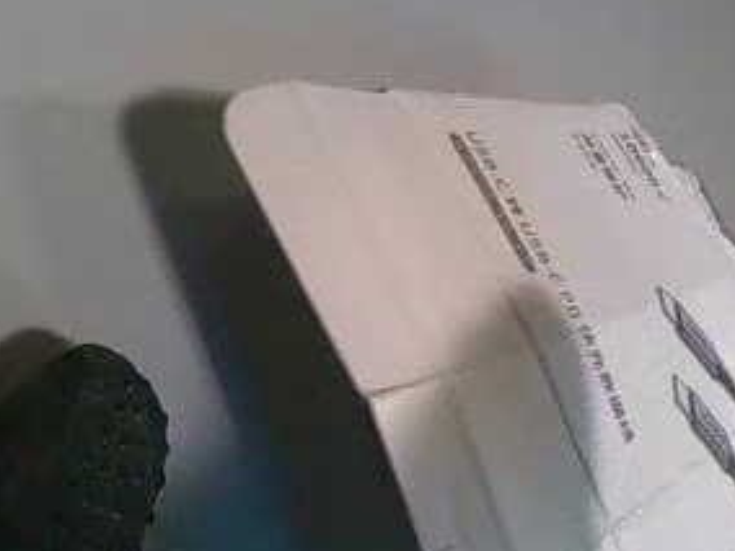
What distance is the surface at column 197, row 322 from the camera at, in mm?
121
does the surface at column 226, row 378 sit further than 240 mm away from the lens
No
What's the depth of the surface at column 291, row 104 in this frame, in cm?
11.3
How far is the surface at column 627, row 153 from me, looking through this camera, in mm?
187
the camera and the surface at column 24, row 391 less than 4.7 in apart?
Yes
